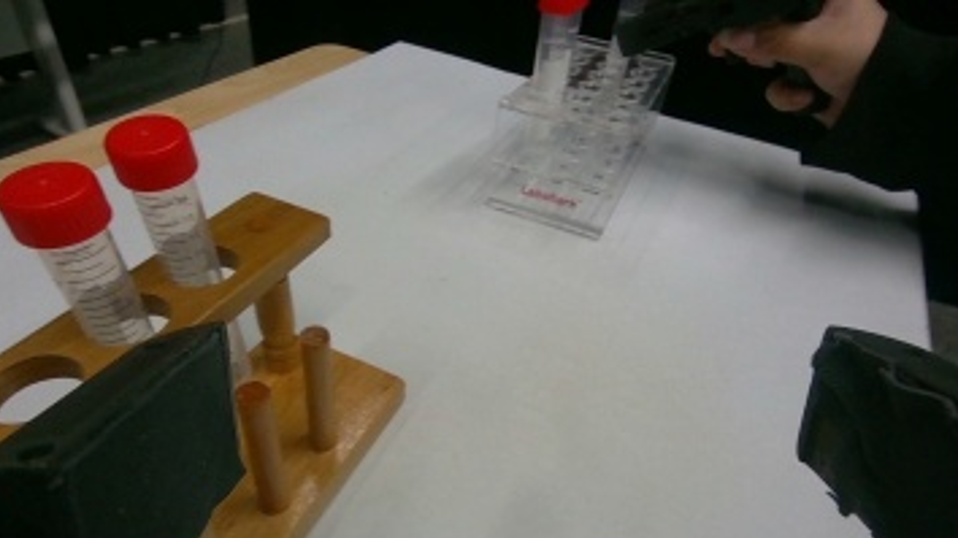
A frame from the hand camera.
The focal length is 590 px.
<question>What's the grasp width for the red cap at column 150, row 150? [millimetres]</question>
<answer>20 mm.</answer>
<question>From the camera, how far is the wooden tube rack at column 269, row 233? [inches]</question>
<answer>8 in.</answer>
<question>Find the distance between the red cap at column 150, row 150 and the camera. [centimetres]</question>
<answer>15 cm.</answer>
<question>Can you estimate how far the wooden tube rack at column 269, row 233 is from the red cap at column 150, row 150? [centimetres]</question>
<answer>6 cm.</answer>
